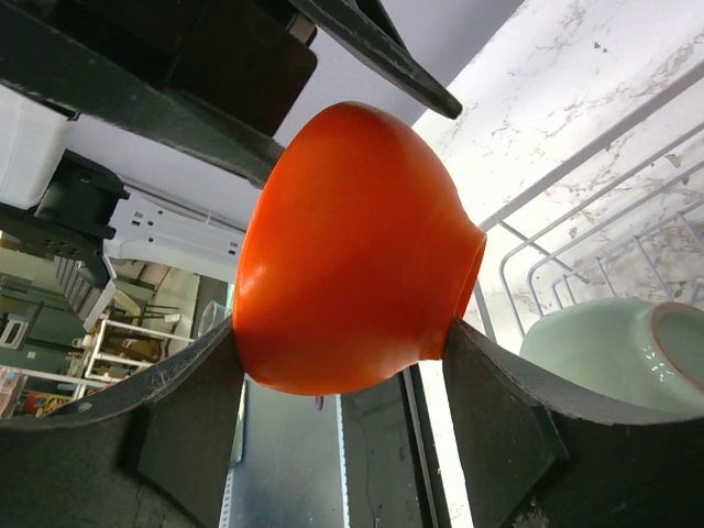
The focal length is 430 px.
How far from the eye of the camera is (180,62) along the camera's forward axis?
0.462 ft

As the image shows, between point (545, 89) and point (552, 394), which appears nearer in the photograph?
point (552, 394)

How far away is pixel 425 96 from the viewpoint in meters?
0.12

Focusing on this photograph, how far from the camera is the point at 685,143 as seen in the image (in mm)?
334

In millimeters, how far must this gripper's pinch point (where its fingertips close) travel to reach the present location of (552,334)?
153

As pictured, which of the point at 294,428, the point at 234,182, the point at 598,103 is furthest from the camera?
the point at 234,182

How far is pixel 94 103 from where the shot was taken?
126 millimetres

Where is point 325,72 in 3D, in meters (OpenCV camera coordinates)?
(-0.039, -0.304, 0.675)

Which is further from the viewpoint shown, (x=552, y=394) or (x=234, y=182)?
(x=234, y=182)

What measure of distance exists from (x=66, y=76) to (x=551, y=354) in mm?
246

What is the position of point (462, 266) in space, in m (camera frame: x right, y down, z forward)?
(0.035, 0.001, 0.135)

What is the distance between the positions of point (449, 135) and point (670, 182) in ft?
1.02

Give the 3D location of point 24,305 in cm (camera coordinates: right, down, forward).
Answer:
(-336.4, 41.6, 440.0)

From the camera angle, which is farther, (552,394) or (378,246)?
(378,246)

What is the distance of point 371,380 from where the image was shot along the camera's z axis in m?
0.14

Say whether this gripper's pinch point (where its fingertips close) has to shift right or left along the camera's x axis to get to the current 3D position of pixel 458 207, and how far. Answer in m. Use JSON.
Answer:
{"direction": "right", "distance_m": 0.038}

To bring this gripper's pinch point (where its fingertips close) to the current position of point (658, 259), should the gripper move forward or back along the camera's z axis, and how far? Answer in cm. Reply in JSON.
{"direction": "forward", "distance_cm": 17.2}

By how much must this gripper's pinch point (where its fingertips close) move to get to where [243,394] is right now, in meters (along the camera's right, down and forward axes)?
(-0.212, 0.239, 0.713)

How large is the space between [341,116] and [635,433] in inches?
4.44

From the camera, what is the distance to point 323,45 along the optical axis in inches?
25.33

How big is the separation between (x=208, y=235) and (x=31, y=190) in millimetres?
169

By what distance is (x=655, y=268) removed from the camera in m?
0.32

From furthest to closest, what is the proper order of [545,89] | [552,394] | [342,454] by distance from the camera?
[342,454] → [545,89] → [552,394]

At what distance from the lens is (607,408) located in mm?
70

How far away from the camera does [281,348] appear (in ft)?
0.41

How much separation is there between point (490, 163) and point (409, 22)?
0.28m

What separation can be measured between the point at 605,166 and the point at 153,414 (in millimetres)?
422
